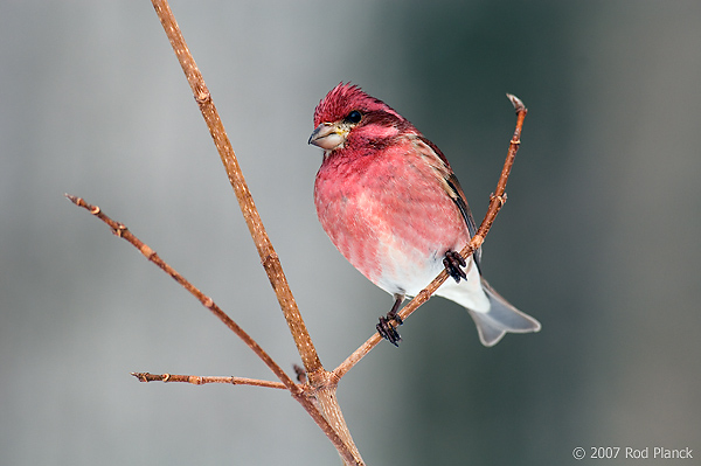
<question>Depth check: is the twig at (465, 252) in front of the surface at (394, 201) from the camera's point of view?</question>
<answer>yes</answer>
<question>Please report the distance between the lens and the bird. Round it. Write numbers in words.</question>
<answer>forty-four centimetres</answer>
<question>Does the gap between the lens and the surface at (369, 200) exceed 20 centimetres?</question>
<answer>yes</answer>
<question>How far off is the surface at (403, 183) from whoever took this picture? Round it. Write numbers in words.</question>
<answer>forty-four centimetres</answer>
<question>Where along the depth axis is the surface at (417, 192), counting from the camera? Round it. Write numbers in words.</question>
<answer>forty-four centimetres</answer>
